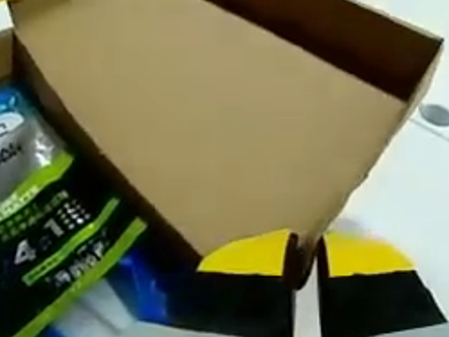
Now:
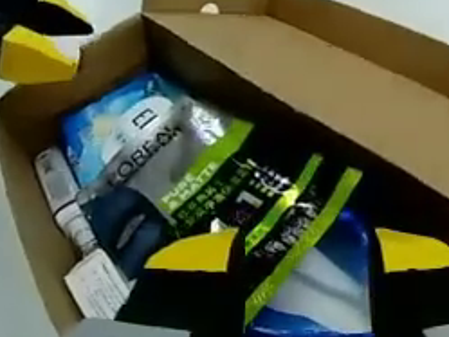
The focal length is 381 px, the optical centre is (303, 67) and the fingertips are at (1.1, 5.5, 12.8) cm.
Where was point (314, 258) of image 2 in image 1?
[101, 295]
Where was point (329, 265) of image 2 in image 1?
[114, 301]
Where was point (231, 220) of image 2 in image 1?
[35, 244]
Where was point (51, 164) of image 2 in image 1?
out of view
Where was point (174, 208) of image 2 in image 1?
out of view
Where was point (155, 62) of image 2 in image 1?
[19, 78]
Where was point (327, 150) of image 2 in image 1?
[123, 196]
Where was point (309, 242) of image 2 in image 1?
[91, 279]
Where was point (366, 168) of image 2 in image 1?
[150, 222]
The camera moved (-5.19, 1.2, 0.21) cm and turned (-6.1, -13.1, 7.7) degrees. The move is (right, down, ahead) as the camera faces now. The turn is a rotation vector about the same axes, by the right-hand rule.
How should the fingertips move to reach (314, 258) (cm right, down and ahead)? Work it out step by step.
Match in image 1: (101, 295)
Lens distortion: too large to triangulate
Depth ≈ 16.5 cm
Right of the camera ≈ 0.5 cm
Down from the camera ≈ 9.2 cm
Offset = (right, down, depth) - fingertips = (0.5, 9.2, 16.5) - (1.1, 5.5, 12.8) = (-0.6, 3.7, 3.7) cm
Is that point where the fingertips would close? no
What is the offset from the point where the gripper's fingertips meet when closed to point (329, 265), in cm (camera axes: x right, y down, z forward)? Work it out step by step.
Match in image 1: (114, 301)
Lens distortion: too large to triangulate
Depth ≈ 16.1 cm
Right of the camera ≈ 1.2 cm
Down from the camera ≈ 9.4 cm
Offset = (right, down, depth) - fingertips = (1.2, 9.4, 16.1) - (1.1, 5.5, 12.8) = (0.1, 3.9, 3.3) cm
Is that point where the fingertips would close? no
